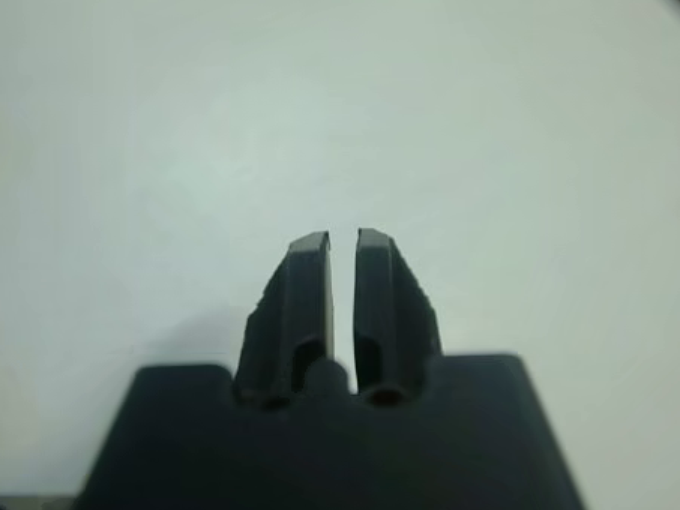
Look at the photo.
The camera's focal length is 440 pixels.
Which object has the greater depth, point (129,317) or point (62,98)? point (62,98)
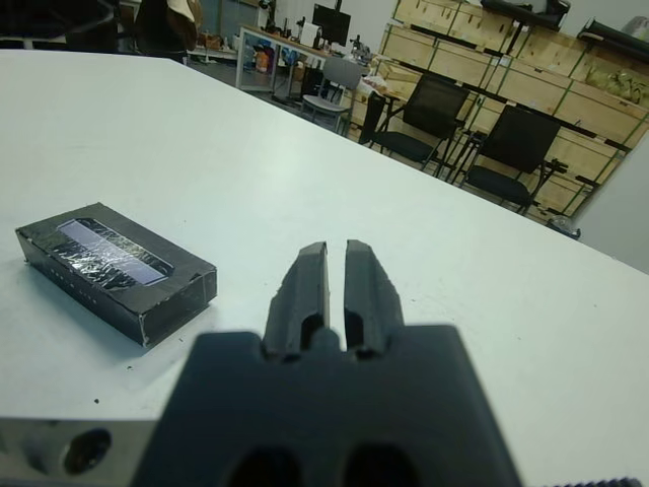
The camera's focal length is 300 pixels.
Which object has the greater depth, point (626,118) or the lid at (110,249)? point (626,118)
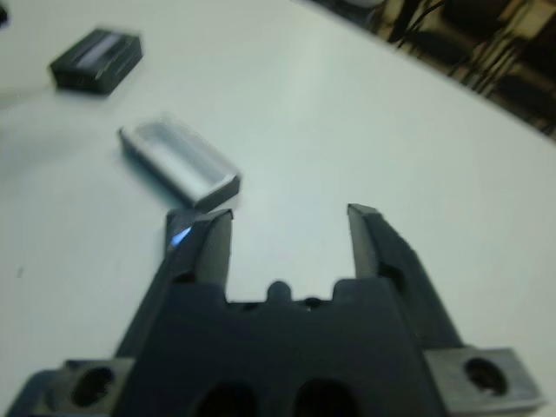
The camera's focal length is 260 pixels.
Which object has the greater depth, point (224,85) or point (129,238)? point (224,85)
